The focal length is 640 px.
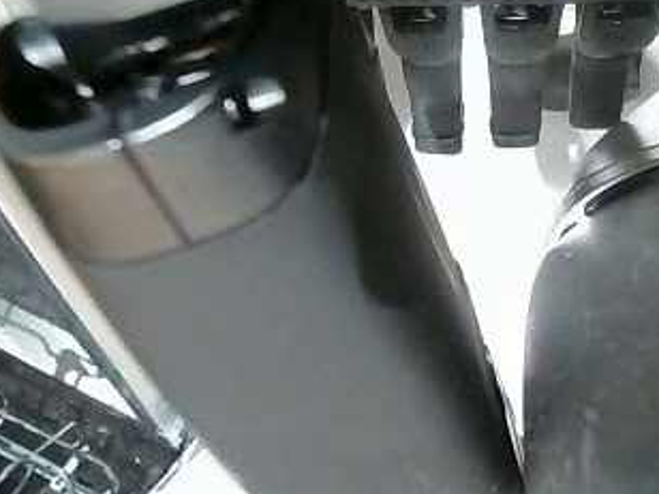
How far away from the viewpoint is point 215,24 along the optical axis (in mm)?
52

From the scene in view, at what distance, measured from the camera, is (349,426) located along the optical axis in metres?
0.071

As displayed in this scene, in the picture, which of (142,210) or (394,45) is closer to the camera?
(142,210)

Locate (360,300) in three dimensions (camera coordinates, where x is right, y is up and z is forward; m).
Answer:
(0.003, -0.005, 0.063)

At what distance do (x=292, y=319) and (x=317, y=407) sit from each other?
0.012 meters

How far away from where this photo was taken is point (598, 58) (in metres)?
0.146

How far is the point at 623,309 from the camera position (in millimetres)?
71

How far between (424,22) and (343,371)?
0.089m

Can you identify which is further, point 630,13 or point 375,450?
point 630,13

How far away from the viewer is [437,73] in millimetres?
155

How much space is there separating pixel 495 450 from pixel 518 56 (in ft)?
0.358

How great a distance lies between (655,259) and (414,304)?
3.2 cm

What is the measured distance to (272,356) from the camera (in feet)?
0.214

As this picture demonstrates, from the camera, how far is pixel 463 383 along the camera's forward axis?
0.242 ft

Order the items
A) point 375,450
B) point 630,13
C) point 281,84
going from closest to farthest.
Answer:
point 281,84 → point 375,450 → point 630,13

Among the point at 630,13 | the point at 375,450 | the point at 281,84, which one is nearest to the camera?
the point at 281,84

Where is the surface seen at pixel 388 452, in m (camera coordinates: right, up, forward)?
(0.007, -0.024, 0.074)

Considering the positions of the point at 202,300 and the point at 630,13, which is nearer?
the point at 202,300

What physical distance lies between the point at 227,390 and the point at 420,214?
0.026m

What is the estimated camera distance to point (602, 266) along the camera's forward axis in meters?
0.082

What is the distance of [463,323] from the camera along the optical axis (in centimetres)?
7.3

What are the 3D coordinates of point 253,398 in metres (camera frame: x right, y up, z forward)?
(-0.007, -0.016, 0.068)
